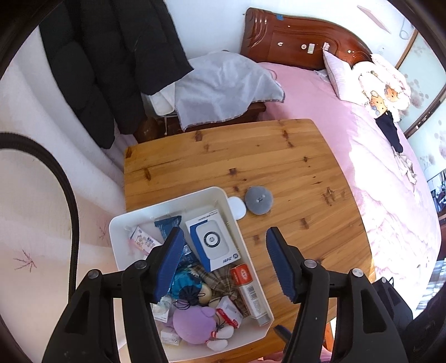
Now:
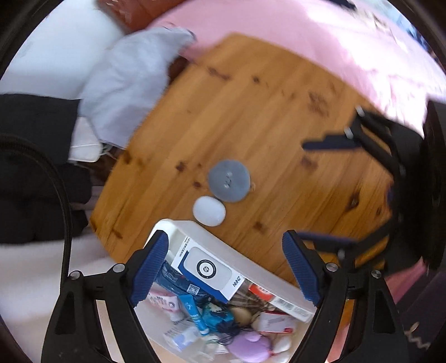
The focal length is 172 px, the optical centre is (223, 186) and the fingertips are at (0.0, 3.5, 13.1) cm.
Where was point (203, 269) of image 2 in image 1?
[209, 238]
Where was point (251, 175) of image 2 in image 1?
[273, 206]
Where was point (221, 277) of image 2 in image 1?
[218, 250]
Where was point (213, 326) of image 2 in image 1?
[180, 287]
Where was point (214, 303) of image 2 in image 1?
[194, 269]
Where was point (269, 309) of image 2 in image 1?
[231, 297]
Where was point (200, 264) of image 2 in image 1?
[210, 233]
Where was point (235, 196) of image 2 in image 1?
[257, 211]
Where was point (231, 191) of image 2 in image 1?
[257, 206]
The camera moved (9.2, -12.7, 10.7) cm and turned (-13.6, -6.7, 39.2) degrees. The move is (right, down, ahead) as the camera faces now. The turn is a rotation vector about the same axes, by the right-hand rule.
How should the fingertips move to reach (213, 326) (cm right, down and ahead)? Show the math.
In image 1: (180, 287)
Lens distortion: too large to triangulate
Depth by eye ≈ 24.4 cm
Right of the camera ≈ -1.8 cm
Down from the camera ≈ 26.2 cm
Offset = (right, down, depth) - fingertips = (-1.8, 26.2, 24.4) - (0.0, 3.5, 13.1) = (-1.8, 22.7, 11.3) cm
Between the fingers? no
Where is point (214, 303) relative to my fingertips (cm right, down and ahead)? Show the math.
In image 1: (194, 269)
Lens distortion: too large to triangulate
Depth by eye ≈ 26.0 cm
Right of the camera ≈ -1.6 cm
Down from the camera ≈ 21.2 cm
Offset = (right, down, depth) - fingertips = (-1.6, 21.2, 26.0) - (0.0, 3.5, 13.1) = (-1.6, 17.7, 12.9) cm
Between the fingers? no
